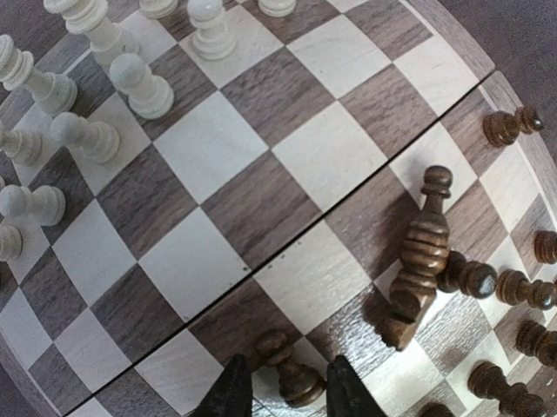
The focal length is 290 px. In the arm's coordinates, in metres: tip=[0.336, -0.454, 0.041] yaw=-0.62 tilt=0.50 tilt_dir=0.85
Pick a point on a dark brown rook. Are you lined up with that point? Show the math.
Dark brown rook: pixel (300, 381)
Going straight down, the gripper lands at: (289, 368)
Error right in the picture ≈ 0.003 m
Error up in the picture ≈ -0.002 m
Picture right, in the arm's axes = (cos(yaw), sin(yaw)) = (cos(-0.62), sin(-0.62)) = (0.814, -0.581)
Picture up, in the arm's axes = (-sin(yaw), cos(yaw)) = (0.581, 0.814)
Move = error right · picture right + error up · picture up = 0.003 · (0.814, -0.581) + (-0.002) · (0.581, 0.814) = (0.001, -0.003) m
Target = tip + move = (0.336, -0.454) + (0.001, -0.003) = (0.337, -0.457) m
Distance to move = √(0.001² + (-0.003)²) = 0.003 m
Lined up (within 0.02 m)? 0.003 < 0.02, so yes
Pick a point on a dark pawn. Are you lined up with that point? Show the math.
Dark pawn: pixel (473, 277)
Going straight down, the gripper lands at: (289, 368)
Error right in the picture ≈ 0.055 m
Error up in the picture ≈ 0.033 m
Picture right, in the arm's axes = (cos(yaw), sin(yaw)) = (cos(-0.62), sin(-0.62)) = (0.814, -0.581)
Picture up, in the arm's axes = (-sin(yaw), cos(yaw)) = (0.581, 0.814)
Move = error right · picture right + error up · picture up = 0.055 · (0.814, -0.581) + 0.033 · (0.581, 0.814) = (0.064, -0.005) m
Target = tip + move = (0.336, -0.454) + (0.064, -0.005) = (0.400, -0.459) m
Distance to move = √(0.064² + (-0.005)²) = 0.064 m
Lined up (within 0.02 m)? 0.064 ≥ 0.02, so no
